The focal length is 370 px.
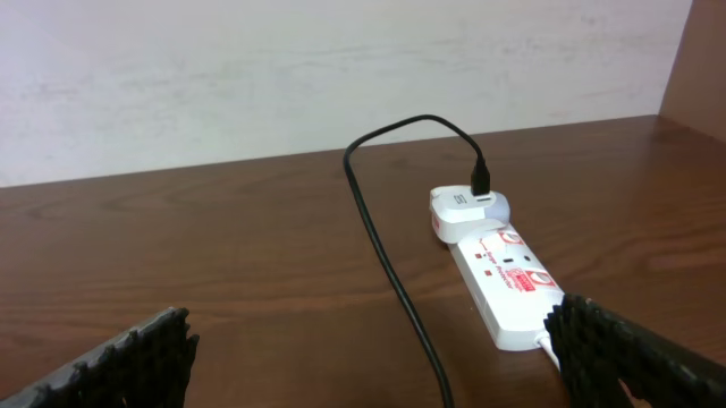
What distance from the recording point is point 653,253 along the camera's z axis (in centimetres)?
34.8

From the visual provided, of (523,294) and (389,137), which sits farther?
(389,137)

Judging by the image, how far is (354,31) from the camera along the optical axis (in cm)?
53.1

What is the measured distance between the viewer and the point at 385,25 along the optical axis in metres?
0.53

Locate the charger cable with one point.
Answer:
[386,263]

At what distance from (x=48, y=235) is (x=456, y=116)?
0.61m

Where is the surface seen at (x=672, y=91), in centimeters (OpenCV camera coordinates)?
(51.7, -18.4, 60.3)

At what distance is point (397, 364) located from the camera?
27.1 cm

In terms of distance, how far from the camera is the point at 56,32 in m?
0.50

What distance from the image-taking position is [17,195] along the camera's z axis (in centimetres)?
58.4

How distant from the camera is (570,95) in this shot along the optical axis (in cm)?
60.5

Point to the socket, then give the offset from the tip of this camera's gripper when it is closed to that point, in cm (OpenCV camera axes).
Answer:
(507,282), offset (12.0, 3.0, 20.2)

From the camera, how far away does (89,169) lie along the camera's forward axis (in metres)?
0.61

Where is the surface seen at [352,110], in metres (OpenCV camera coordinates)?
(-0.012, -0.148, 0.592)

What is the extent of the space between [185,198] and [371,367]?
1.250ft

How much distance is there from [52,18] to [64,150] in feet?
0.65

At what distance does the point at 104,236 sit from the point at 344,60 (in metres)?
0.40

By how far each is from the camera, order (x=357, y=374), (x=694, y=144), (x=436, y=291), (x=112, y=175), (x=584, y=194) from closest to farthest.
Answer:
(x=357, y=374) → (x=436, y=291) → (x=584, y=194) → (x=694, y=144) → (x=112, y=175)

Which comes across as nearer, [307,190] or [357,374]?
[357,374]
